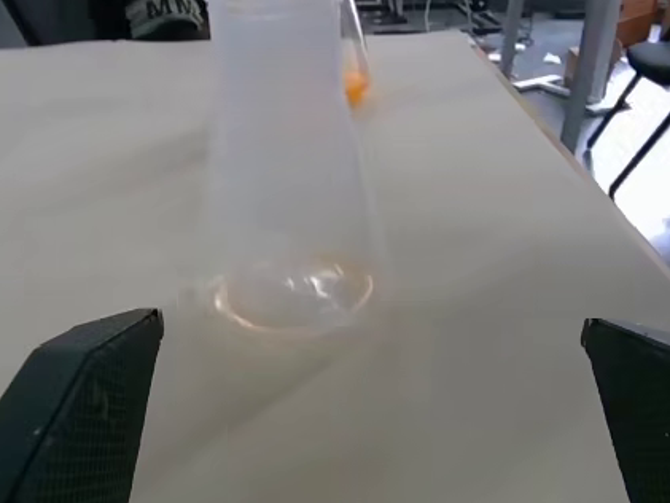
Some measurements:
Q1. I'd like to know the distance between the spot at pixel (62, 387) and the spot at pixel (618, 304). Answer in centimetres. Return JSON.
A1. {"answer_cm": 25}

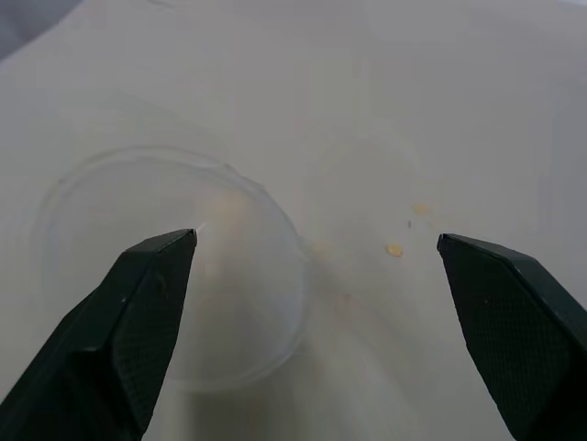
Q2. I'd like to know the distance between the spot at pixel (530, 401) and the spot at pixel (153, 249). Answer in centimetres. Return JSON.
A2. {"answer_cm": 8}

